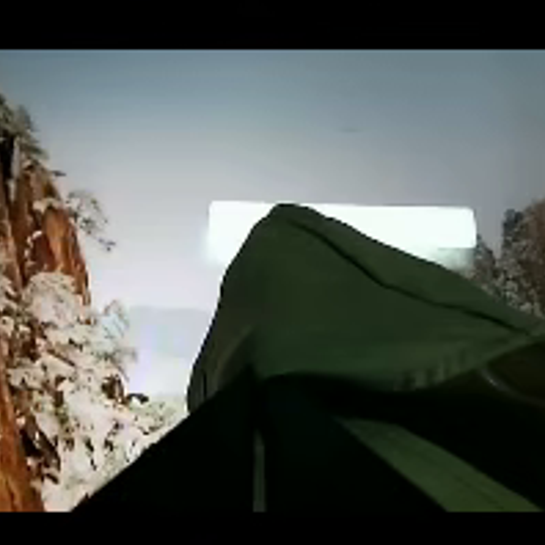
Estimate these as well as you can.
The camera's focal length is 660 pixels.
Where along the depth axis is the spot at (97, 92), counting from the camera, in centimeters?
I'd say 45.5 centimeters.
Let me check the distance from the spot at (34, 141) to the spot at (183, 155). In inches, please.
approx 3.9 inches
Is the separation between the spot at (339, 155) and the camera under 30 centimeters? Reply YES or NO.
NO
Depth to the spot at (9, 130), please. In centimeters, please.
43.6 centimeters or so.
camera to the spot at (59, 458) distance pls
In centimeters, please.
It's 38.6 centimeters away.
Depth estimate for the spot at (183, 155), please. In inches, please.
17.8 inches from the camera.
